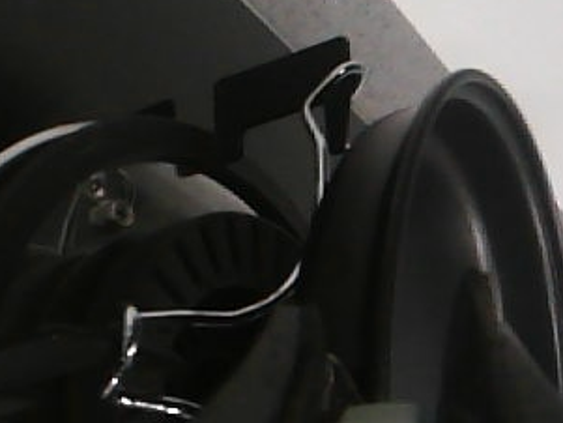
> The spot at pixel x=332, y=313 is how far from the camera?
16 cm or so.
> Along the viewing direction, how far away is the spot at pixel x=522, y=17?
The depth is 48 cm.
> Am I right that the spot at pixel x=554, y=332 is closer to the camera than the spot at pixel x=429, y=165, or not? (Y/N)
N
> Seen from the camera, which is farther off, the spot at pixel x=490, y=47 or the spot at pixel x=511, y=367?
The spot at pixel x=490, y=47 sits farther back.
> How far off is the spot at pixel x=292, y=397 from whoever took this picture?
It's 10 cm away.
